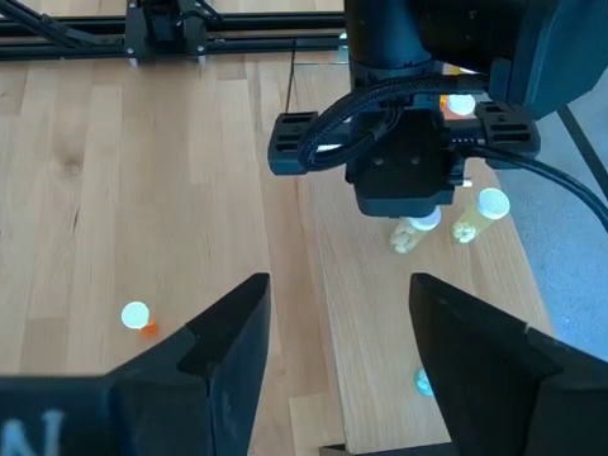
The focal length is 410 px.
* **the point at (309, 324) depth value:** 48.3 centimetres
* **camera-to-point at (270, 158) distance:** 28.0 centimetres
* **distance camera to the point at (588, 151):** 175.1 centimetres
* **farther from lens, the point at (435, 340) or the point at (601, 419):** the point at (435, 340)
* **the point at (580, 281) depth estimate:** 145.4 centimetres
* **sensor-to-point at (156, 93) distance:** 61.5 centimetres
